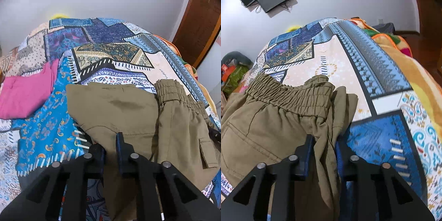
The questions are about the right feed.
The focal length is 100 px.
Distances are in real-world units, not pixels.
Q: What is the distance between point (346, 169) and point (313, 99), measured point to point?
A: Approximately 10.7 cm
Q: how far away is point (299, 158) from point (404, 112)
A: Approximately 13.7 cm
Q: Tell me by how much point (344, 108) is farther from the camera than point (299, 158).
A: Approximately 6.0 cm
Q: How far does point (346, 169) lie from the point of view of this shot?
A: Approximately 6.7 cm
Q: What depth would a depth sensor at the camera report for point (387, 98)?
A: Approximately 13.9 cm
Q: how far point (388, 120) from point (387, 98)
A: Approximately 3.8 cm
